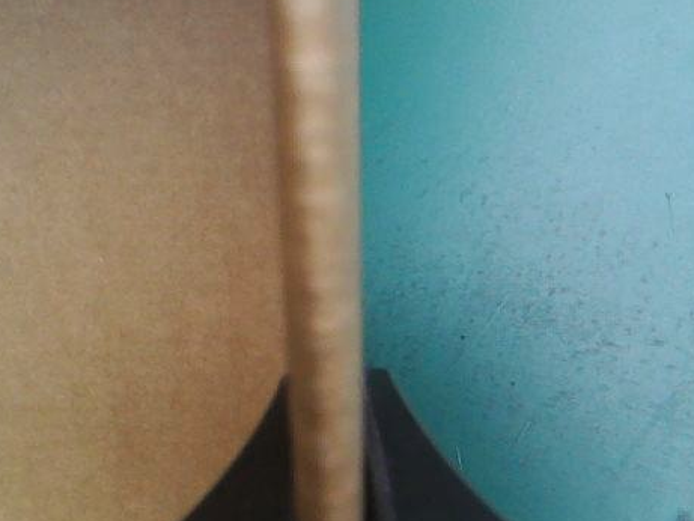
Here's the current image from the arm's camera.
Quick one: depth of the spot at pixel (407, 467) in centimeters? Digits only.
9.0

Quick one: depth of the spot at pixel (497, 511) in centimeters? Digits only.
34.6

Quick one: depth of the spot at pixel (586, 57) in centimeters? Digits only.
38.8

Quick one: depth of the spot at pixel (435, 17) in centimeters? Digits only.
41.8

